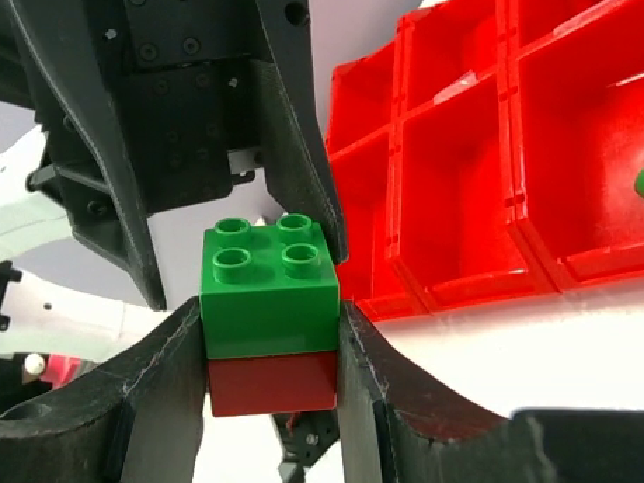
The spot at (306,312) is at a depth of 12.6 cm.
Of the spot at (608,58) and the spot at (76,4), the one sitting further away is the spot at (608,58).
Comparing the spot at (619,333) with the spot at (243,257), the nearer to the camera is the spot at (243,257).
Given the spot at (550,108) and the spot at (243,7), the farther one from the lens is the spot at (550,108).
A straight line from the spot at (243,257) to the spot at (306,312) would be 2.1 cm long.
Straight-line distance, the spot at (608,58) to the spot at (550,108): 5.1 cm.
